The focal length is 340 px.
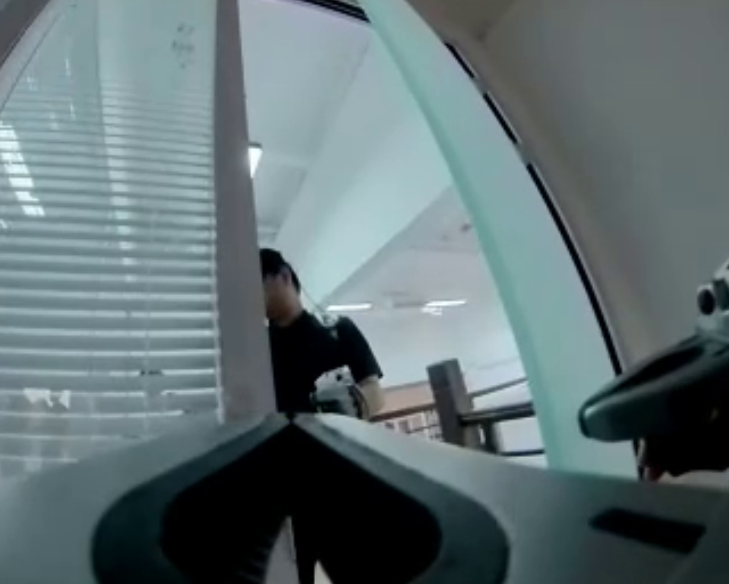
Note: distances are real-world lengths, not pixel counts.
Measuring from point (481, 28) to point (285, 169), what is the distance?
2.164 metres

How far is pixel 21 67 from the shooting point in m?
0.316

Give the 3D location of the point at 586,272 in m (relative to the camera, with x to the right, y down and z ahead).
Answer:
(0.600, -0.039, 0.885)

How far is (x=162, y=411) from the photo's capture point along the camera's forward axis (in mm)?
314

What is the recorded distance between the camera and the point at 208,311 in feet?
1.222

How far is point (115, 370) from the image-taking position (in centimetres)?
30.1

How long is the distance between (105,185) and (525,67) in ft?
4.995

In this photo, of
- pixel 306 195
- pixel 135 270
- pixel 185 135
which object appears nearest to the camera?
pixel 135 270

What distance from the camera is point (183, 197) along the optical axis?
15.94 inches

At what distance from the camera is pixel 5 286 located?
0.838 ft

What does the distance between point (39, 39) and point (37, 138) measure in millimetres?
274

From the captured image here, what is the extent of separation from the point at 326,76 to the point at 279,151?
845 mm

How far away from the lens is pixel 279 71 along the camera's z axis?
6.808 feet

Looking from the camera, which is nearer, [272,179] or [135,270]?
[135,270]

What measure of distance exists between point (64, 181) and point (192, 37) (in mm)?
429

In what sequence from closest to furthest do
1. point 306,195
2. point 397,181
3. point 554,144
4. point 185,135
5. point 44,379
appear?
point 44,379
point 185,135
point 554,144
point 397,181
point 306,195

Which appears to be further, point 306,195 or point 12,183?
point 306,195

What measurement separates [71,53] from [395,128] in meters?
2.452

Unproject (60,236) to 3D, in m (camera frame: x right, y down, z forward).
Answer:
(-0.356, -0.057, 0.305)

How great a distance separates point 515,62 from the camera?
1231mm

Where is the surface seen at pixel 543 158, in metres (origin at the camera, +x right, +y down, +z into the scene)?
(0.594, -0.412, 1.039)

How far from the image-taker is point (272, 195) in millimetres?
3332
